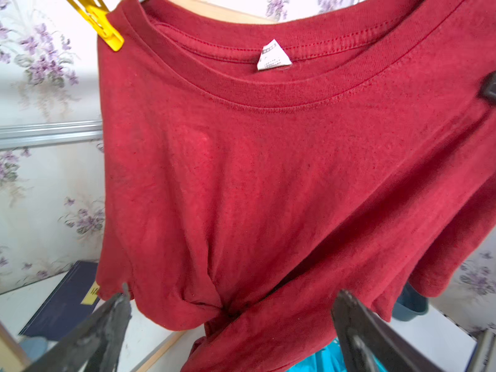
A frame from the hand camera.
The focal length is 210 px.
Input: Is the pixel column number of the yellow clothespin located at <110, 31> higher than that of the image's centre column?
Output: No
Input: Does moving the yellow clothespin located at <110, 31> to the image centre require increasing its x-coordinate?
Output: Yes
